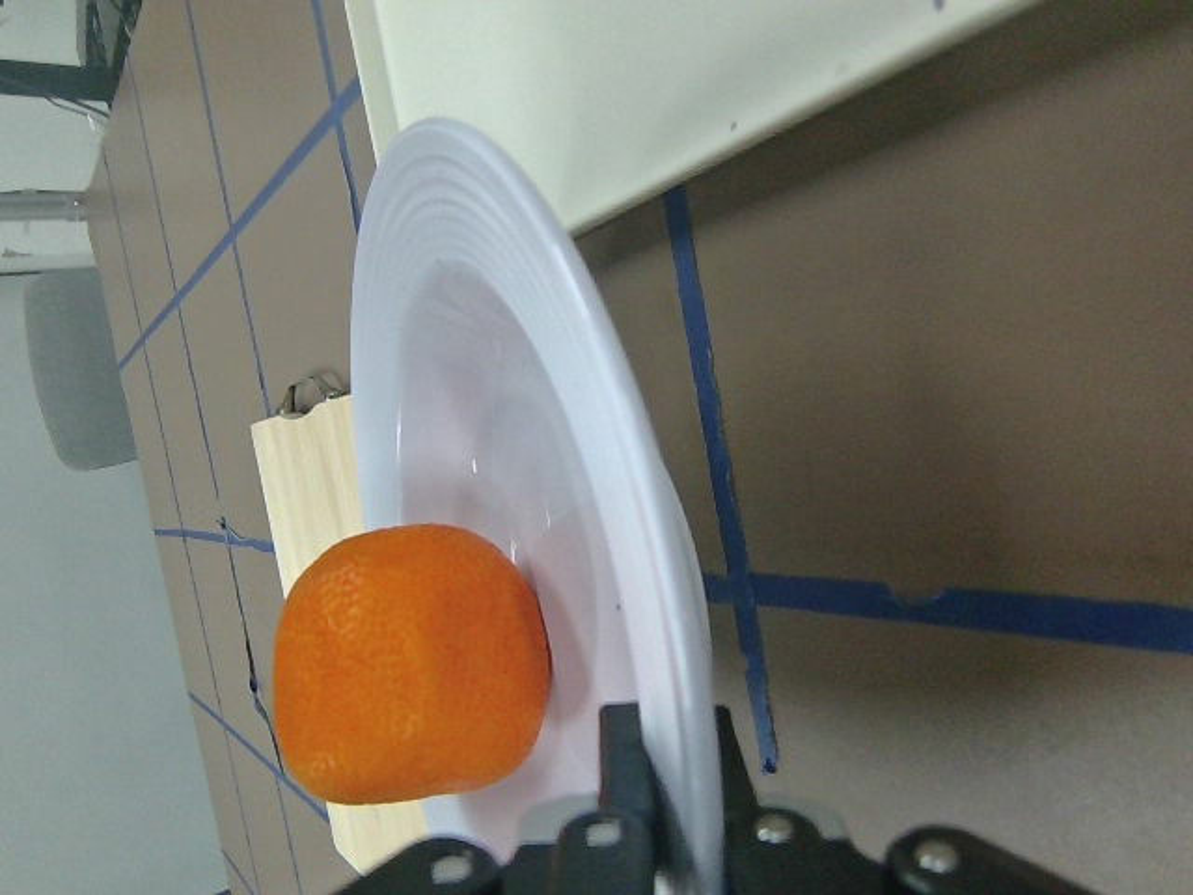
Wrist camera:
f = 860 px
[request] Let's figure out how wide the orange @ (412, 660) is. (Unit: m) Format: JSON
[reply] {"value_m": 0.067}
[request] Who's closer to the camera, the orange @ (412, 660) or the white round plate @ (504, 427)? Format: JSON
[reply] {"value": "orange"}
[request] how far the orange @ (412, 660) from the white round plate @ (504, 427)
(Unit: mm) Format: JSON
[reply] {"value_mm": 67}
